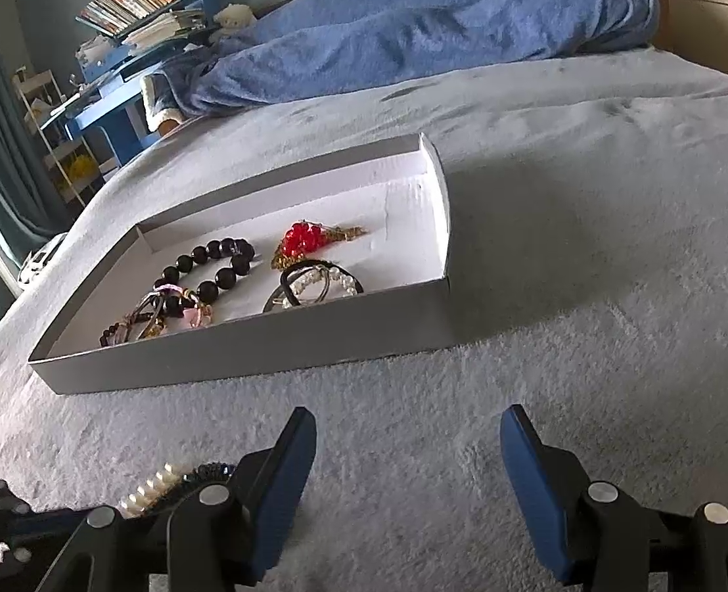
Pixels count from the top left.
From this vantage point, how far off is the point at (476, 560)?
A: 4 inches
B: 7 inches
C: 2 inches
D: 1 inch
A

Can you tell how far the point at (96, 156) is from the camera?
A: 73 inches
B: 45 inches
A

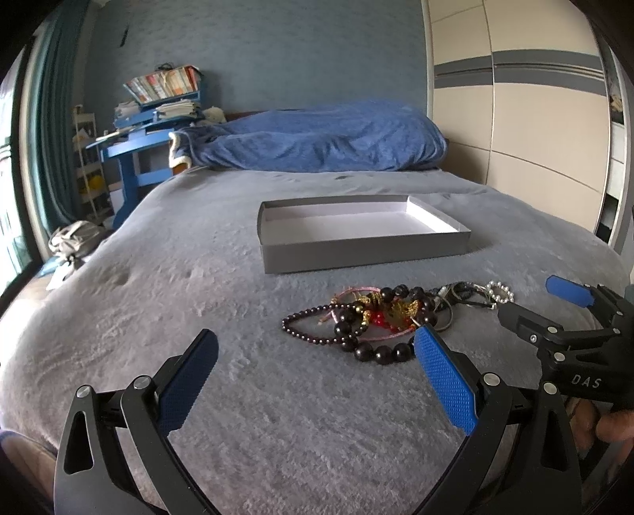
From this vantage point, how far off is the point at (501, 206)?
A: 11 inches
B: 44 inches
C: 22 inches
C

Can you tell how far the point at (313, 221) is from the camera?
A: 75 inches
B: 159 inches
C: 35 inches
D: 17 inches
D

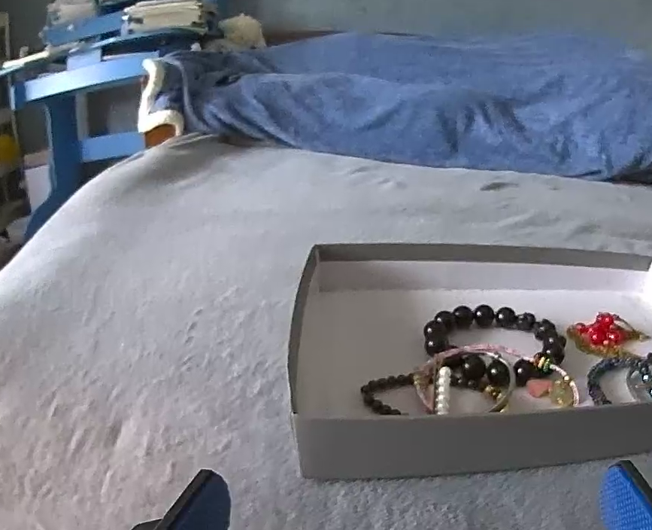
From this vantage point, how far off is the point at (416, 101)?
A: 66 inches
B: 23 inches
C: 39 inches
C

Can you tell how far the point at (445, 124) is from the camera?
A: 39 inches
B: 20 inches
A

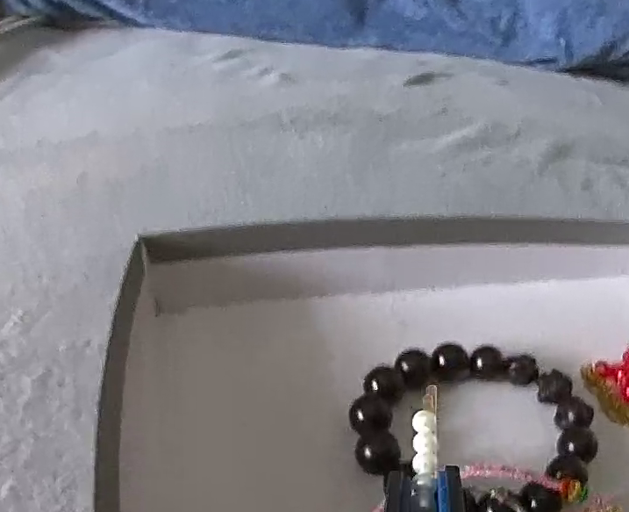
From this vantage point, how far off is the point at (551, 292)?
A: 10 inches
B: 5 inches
A

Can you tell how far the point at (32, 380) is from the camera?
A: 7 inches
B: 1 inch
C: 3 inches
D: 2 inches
A

